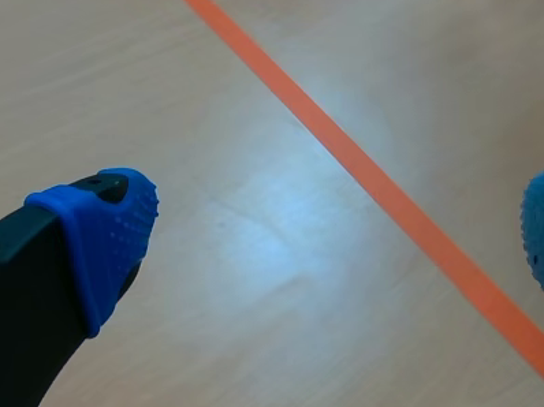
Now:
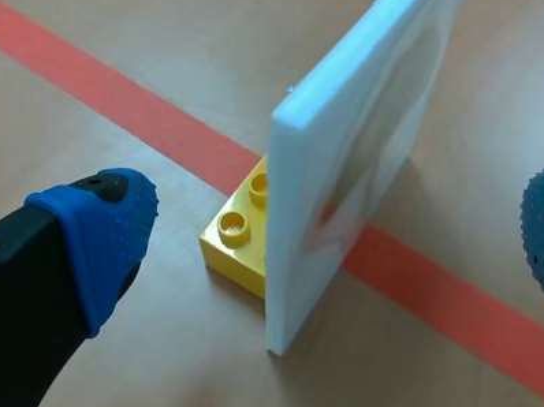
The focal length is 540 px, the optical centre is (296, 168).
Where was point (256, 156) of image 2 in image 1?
[393, 182]
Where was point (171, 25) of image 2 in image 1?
[365, 99]
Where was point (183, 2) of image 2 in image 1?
[374, 87]
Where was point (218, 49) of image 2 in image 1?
[387, 119]
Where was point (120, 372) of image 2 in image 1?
[305, 262]
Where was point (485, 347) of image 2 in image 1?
[485, 309]
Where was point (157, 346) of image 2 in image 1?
[324, 256]
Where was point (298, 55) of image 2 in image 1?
[431, 134]
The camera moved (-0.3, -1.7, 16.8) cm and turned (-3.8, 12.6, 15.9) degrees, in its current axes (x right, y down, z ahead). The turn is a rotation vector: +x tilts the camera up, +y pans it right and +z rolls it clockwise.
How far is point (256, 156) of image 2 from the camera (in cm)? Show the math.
In image 1: (393, 182)
Lens distortion: small
Without the rotation = (393, 182) rotated by (3.8, -12.6, -15.9) degrees = (270, 136)
Parallax in y = 136 - 156 = -20 px
Pixels from centre = 136 - 168 = -32 px
Depth = (focal length * move down - pixels from centre * move ahead) / parallax = (540 * (-1.7) - (-32) * 16.8) / (-20) = (-918 - (-537.6)) / (-20) = -380.4 / (-20) = 19.0 cm
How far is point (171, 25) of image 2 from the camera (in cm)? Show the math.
In image 1: (365, 99)
Lens distortion: small
Without the rotation = (365, 99) rotated by (3.8, -12.6, -15.9) degrees = (220, 63)
Parallax in x = 220 - 171 = 49 px
Pixels from centre = 220 - 296 = -76 px
Depth = (focal length * move right - pixels from centre * move ahead) / parallax = (540 * (-0.3) - (-76) * 16.8) / 49 = (-162 - (-1276.8)) / 49 = 1114.8 / 49 = 22.8 cm
